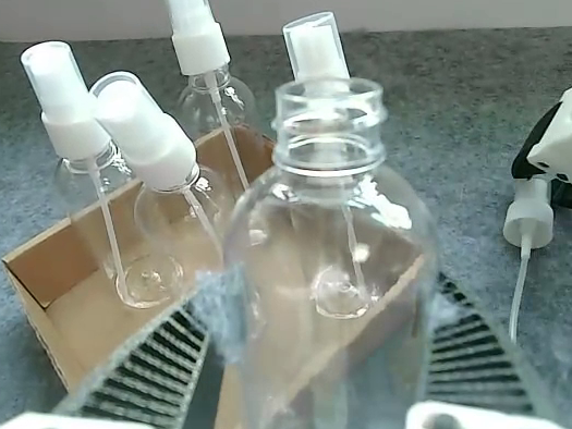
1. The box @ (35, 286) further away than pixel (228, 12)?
No
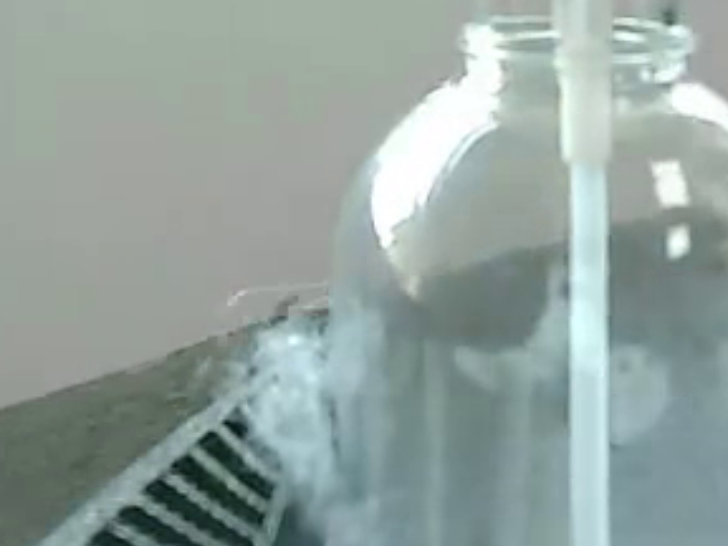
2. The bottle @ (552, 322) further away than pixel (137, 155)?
No
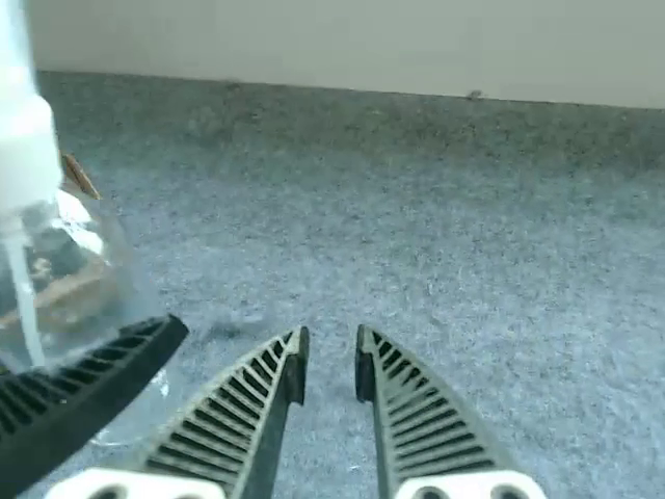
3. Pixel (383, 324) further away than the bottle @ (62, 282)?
Yes
